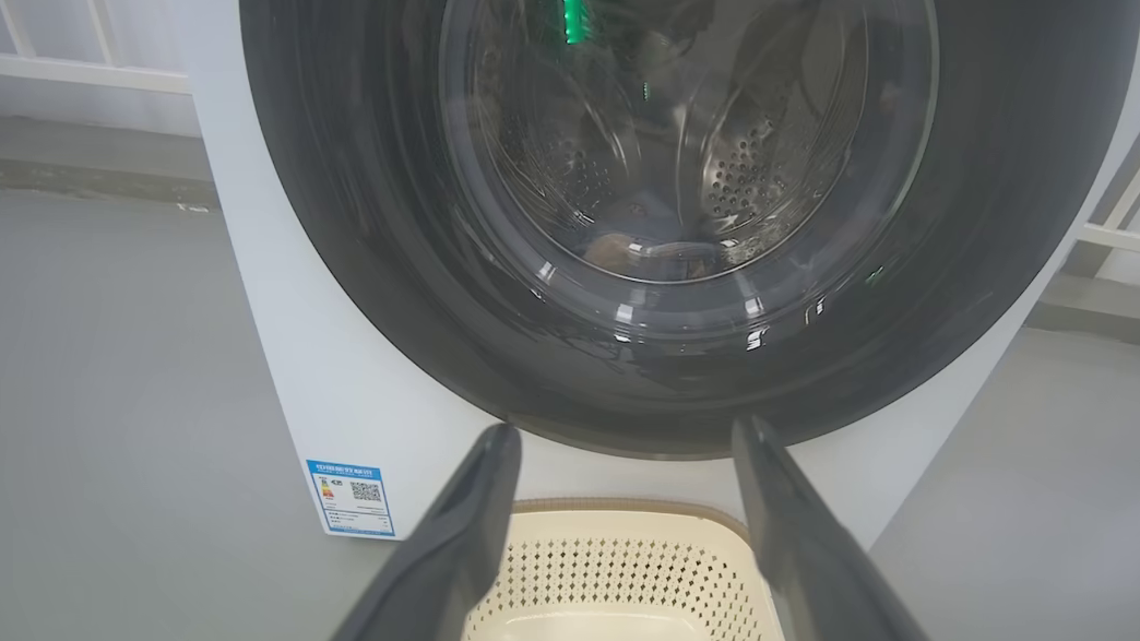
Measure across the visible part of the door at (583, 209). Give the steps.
True size ≈ 44.1 cm
Edge pixels: (293, 209), (1078, 209)
Apparent size = 1078 - 293 = 785 px
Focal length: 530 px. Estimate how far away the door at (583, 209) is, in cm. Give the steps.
Distance from the camera = focal length × true size / apparent size = 530 × 44.1 / 785 = 29.8 cm
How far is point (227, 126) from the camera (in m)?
0.300
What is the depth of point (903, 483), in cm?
49.4
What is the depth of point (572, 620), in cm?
51.3
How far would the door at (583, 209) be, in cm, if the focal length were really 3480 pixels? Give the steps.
Distance from the camera = focal length × true size / apparent size = 3480 × 44.1 / 785 = 195.5 cm
